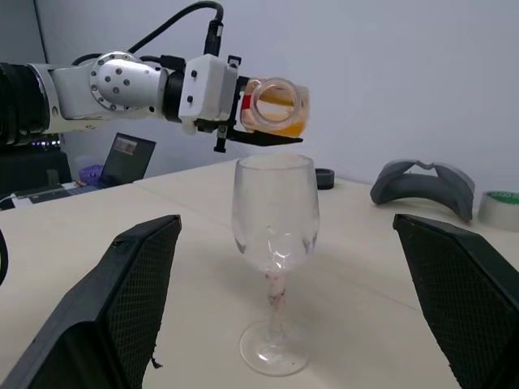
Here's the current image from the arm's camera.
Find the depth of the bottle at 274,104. Roughly 26.9 cm.
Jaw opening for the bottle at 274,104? Roughly 5.6 cm.
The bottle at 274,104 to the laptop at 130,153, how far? Roughly 82.9 cm.
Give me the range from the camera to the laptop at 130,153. Roughly 99.2 cm.
